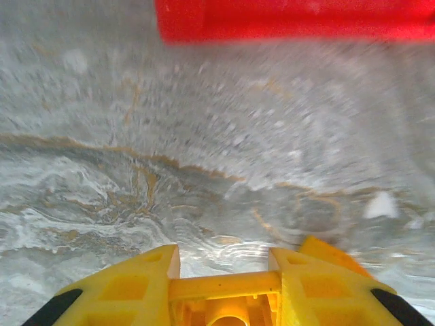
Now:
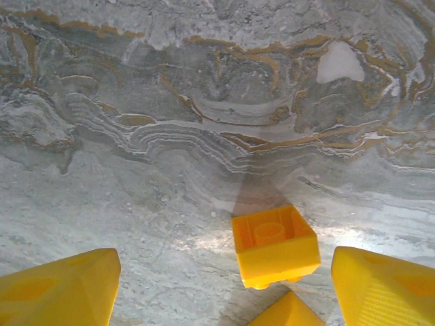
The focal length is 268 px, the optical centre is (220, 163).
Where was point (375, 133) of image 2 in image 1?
[399, 253]
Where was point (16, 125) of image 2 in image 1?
[126, 241]
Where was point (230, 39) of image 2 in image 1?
[309, 185]
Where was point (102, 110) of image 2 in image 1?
[201, 232]
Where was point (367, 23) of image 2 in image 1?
[406, 179]
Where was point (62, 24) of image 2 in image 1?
[181, 167]
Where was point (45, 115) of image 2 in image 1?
[153, 234]
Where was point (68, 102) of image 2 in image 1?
[175, 225]
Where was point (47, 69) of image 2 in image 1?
[162, 200]
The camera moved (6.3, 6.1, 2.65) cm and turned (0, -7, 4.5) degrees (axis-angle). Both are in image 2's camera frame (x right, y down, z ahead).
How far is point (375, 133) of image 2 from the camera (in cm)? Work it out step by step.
Match in image 1: (399, 253)
Lens distortion: small
With the camera's turn undone = (399, 253) rotated by (0, 7, -4.5) degrees = (458, 245)
Shift in y = 245 - 133 = 112 px
Pixels from centre = 245 - 163 = 82 px
Depth = (focal length × move down - pixels from centre × move ahead) / shift = (268 × 6.1 - 82 × 2.65) / 112 = (1634.8 - 217.3) / 112 = 1417.5 / 112 = 12.7 cm
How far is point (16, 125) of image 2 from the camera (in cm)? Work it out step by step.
Match in image 1: (126, 241)
Lens distortion: small
With the camera's turn undone = (126, 241) rotated by (0, 7, -4.5) degrees = (167, 244)
Shift in x = 167 - 16 = 151 px
Pixels from centre = 167 - 220 = -53 px
Depth = (focal length × move right - pixels from centre × move ahead) / shift = (268 × 6.3 - (-53) × 2.65) / 151 = (1688.4 - (-140.45)) / 151 = 1828.85 / 151 = 12.1 cm
